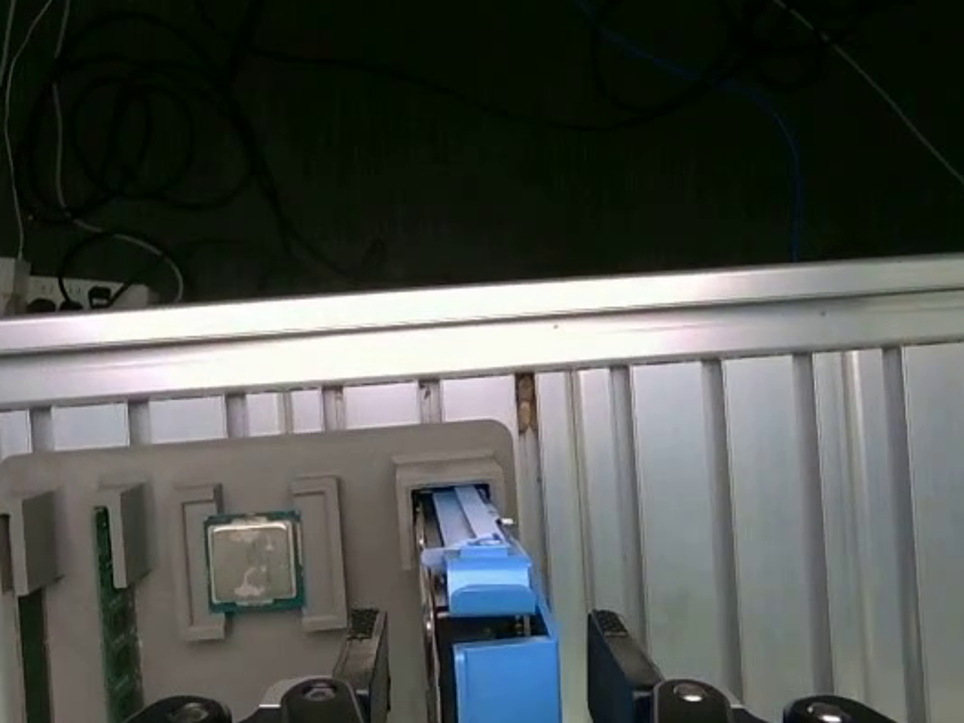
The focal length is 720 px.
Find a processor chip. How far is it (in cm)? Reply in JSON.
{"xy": [252, 559], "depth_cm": 27.4}
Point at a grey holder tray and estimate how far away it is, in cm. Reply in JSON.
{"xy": [349, 462], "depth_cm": 28.8}
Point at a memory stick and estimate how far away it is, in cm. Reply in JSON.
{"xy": [112, 614], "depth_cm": 26.4}
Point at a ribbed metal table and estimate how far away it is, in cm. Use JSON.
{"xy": [778, 462], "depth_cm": 30.5}
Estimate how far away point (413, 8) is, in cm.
112.5
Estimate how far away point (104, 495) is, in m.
0.263
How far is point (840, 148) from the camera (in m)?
1.157
